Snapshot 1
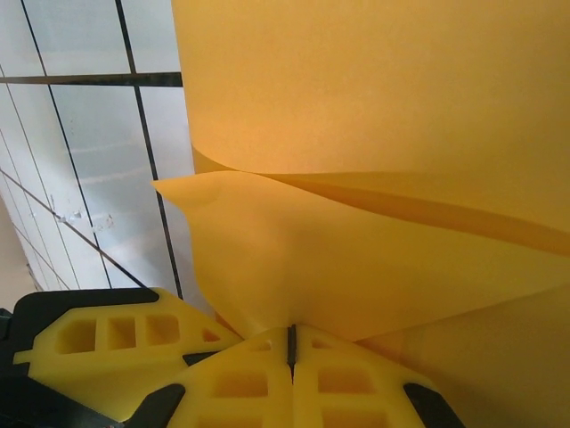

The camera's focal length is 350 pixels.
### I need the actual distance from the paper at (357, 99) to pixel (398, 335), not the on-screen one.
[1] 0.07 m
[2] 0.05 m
[2]

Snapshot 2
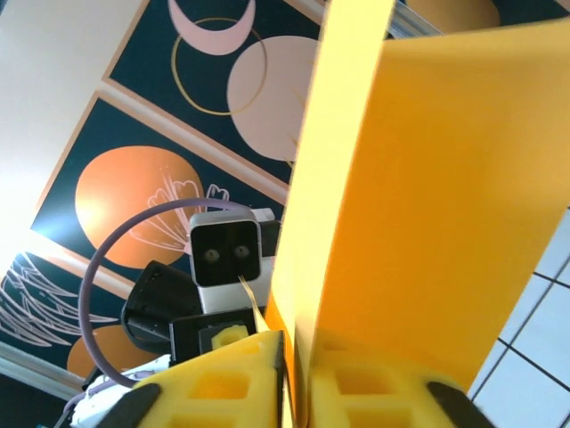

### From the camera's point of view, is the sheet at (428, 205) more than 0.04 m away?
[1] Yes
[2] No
[1]

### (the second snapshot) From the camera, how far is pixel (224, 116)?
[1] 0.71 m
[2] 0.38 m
[1]

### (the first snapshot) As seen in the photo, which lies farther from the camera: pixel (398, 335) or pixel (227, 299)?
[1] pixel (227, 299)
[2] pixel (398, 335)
[1]

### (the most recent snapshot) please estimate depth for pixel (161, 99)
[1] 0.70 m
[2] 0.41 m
[1]

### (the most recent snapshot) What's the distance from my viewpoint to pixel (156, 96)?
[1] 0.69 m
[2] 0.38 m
[1]

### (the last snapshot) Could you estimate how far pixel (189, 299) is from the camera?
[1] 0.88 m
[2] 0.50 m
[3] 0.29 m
[3]

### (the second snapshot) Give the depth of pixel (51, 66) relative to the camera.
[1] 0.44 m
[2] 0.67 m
[2]

